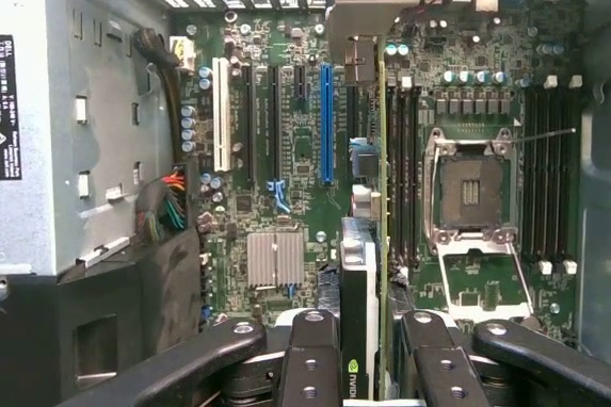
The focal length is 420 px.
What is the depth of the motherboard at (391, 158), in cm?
33.8
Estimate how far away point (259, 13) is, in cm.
32.9
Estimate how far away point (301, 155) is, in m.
0.335
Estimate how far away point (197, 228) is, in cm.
32.6
